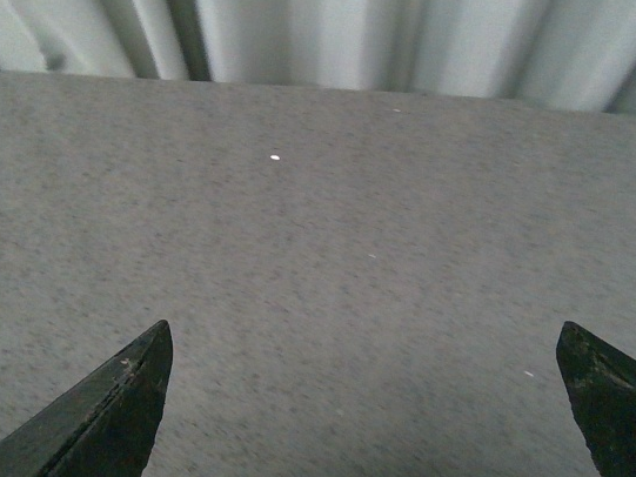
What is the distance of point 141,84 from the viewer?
47.8 centimetres

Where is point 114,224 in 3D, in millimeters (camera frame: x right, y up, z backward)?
(-164, 11, -375)

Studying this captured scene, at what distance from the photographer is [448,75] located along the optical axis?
0.49 metres

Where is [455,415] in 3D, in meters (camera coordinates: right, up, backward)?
(0.087, -0.112, -0.297)

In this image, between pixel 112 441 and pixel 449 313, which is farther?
pixel 449 313

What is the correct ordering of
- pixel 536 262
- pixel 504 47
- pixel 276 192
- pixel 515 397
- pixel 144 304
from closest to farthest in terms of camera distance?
pixel 515 397
pixel 144 304
pixel 536 262
pixel 276 192
pixel 504 47

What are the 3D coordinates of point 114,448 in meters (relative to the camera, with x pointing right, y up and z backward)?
(-0.033, -0.035, -0.077)

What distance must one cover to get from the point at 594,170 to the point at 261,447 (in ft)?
1.21

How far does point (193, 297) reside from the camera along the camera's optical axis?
33.9 centimetres

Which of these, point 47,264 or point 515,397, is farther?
point 47,264

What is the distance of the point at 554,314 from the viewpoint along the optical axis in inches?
13.32

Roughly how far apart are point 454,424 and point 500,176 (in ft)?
0.73

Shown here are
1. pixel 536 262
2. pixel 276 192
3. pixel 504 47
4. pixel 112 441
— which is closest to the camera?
pixel 112 441

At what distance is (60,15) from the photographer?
0.43m

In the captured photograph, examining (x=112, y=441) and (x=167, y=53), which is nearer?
(x=112, y=441)

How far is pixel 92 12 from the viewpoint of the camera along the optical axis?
17.03 inches

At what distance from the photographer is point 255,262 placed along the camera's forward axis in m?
0.36

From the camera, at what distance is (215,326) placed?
1.073ft

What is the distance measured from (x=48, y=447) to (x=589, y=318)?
14.16 inches

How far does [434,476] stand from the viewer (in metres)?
0.28

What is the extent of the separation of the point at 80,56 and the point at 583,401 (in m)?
0.53

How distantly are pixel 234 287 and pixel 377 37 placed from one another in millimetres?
281

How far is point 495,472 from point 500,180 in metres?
0.24
